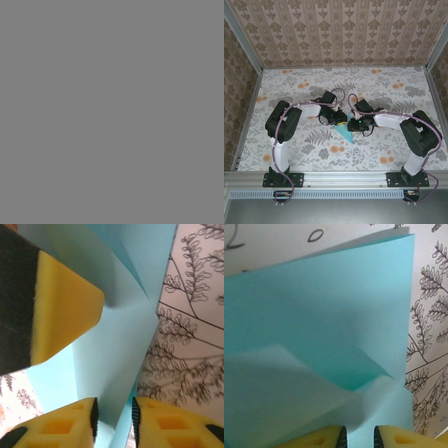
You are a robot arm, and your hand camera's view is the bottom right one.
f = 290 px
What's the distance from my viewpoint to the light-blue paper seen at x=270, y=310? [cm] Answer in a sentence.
The range from the camera to the light-blue paper seen at x=270, y=310 is 6.3 cm.
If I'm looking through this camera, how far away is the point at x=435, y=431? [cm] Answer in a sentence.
The estimated depth of the point at x=435, y=431 from the camera is 15.1 cm.
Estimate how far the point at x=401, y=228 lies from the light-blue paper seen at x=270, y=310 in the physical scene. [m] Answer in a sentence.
The point at x=401, y=228 lies at a distance from the light-blue paper seen at x=270, y=310 of about 0.045 m.
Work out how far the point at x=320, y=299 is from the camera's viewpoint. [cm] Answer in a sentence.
From the lens, the point at x=320, y=299 is about 7.0 cm away.
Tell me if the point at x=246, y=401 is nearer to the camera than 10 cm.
yes
